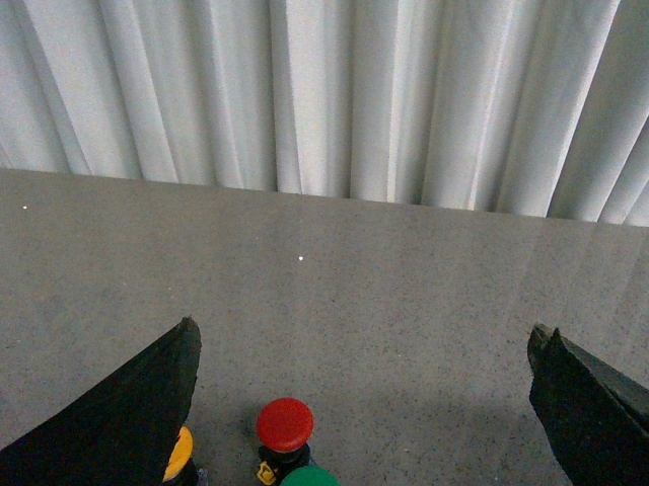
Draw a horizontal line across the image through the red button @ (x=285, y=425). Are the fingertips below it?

No.

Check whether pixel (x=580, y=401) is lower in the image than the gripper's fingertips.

Yes.

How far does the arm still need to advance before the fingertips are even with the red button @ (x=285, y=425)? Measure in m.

Approx. 0.09 m.

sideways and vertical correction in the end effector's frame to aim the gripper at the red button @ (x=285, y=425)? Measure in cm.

You'd move 3 cm left and 17 cm down.

